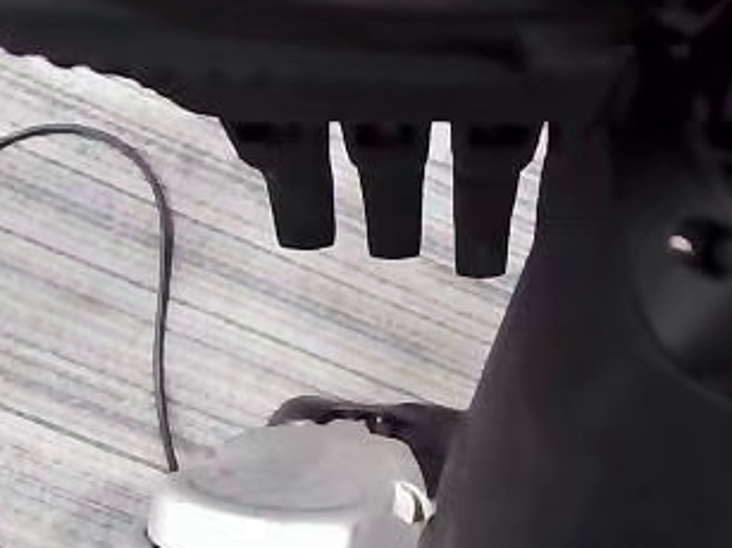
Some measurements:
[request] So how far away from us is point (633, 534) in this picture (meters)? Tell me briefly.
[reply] The z-distance from the camera to point (633, 534) is 0.072 metres.
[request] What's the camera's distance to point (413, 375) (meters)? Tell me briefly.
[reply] The estimated depth of point (413, 375) from the camera is 0.596 metres.
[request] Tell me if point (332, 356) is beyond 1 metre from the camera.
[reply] No.
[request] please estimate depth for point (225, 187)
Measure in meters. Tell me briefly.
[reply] The distance between the lens and point (225, 187) is 0.630 metres.
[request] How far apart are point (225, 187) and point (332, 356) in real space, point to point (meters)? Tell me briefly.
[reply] In the real scene, point (225, 187) and point (332, 356) are separated by 0.171 metres, point to point.
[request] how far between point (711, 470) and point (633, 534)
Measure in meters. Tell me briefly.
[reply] Taking depth into account, point (711, 470) and point (633, 534) are 0.013 metres apart.
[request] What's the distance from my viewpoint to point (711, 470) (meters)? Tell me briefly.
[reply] From where the picture was taken, point (711, 470) is about 0.064 metres away.
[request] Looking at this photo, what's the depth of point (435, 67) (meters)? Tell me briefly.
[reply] From the viewpoint of this photo, point (435, 67) is 0.060 metres away.
